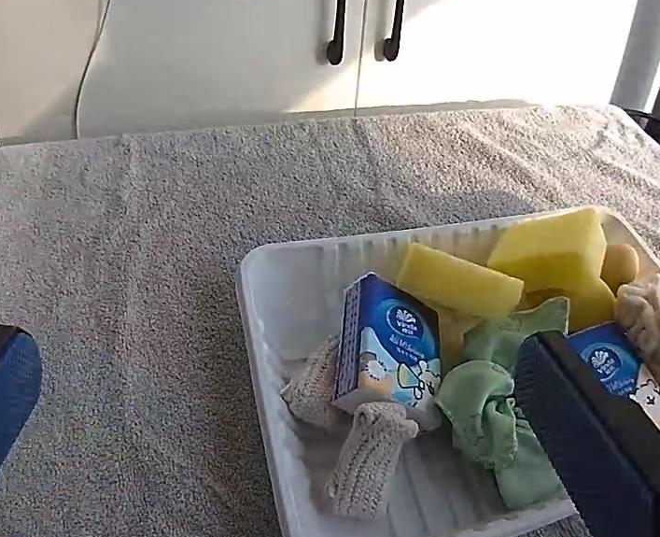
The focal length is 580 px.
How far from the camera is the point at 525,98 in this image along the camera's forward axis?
26.08 inches

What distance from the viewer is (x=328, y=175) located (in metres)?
0.449

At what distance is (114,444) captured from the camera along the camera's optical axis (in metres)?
0.268

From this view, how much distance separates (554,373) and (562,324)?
8.08 inches

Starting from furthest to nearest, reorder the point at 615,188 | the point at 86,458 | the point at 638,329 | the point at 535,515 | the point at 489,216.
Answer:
the point at 615,188 → the point at 489,216 → the point at 638,329 → the point at 86,458 → the point at 535,515

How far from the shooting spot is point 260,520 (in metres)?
0.250

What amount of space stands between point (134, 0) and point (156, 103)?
11.0 cm

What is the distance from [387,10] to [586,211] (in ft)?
1.045

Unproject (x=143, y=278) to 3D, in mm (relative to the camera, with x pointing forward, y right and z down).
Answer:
(351, -117, 8)

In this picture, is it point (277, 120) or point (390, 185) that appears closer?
point (390, 185)

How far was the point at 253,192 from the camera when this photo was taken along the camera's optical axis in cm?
42.6

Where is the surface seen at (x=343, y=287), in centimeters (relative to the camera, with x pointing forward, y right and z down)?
(35.5, 0.8, 1.2)

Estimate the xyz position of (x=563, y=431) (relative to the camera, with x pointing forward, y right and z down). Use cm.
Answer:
(9.5, 4.2, 3.0)

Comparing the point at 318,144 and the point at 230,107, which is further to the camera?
the point at 230,107

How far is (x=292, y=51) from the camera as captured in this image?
0.537 meters

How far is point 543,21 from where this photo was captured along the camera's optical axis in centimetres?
59.3

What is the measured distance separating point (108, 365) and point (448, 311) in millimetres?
187

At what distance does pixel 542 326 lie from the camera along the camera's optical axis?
0.968 feet

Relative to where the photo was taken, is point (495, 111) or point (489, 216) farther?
point (495, 111)

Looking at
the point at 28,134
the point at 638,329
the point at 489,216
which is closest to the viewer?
the point at 638,329

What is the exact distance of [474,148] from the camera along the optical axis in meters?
0.492

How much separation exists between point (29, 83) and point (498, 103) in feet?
1.725

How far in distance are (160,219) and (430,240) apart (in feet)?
0.615
